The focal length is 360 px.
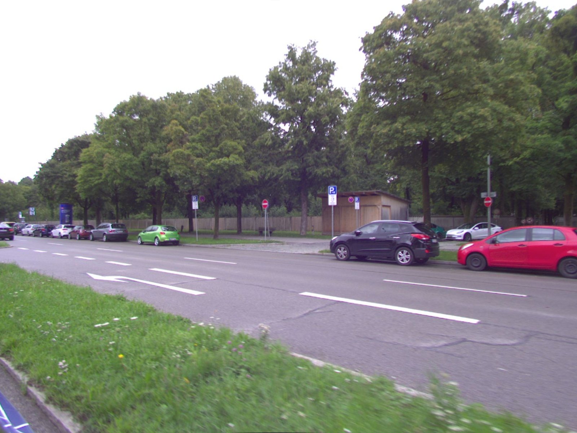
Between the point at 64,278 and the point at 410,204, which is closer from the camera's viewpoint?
the point at 64,278

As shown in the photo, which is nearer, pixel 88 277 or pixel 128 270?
pixel 88 277

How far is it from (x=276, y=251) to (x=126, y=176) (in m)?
15.7

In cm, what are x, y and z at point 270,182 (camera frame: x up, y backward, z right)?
(302, -3288, -170)

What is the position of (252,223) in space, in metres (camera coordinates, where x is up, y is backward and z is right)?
(-0.89, -49.02, -4.85)

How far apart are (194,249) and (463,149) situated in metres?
15.9

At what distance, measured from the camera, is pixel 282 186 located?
1251 inches

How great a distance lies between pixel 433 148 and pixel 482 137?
1.85m

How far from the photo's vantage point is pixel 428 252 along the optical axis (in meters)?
12.9

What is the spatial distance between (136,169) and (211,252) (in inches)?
595

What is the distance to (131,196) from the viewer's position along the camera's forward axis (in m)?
37.8

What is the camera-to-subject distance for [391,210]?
1278 inches

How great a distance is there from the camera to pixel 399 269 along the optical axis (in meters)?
12.2

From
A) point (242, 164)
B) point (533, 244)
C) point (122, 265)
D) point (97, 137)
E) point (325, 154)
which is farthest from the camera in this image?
point (97, 137)

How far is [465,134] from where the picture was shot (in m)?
14.9

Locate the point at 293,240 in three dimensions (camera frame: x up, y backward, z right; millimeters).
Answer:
(-1843, -28746, 401)

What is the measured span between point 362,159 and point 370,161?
4.54ft

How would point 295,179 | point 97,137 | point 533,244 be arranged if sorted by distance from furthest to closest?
point 97,137
point 295,179
point 533,244

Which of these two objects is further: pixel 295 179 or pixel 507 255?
pixel 295 179

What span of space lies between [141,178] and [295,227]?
2016cm

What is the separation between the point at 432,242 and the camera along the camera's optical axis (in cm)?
1324

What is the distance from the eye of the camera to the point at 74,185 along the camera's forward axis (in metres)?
38.0

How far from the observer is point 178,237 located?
25217 mm
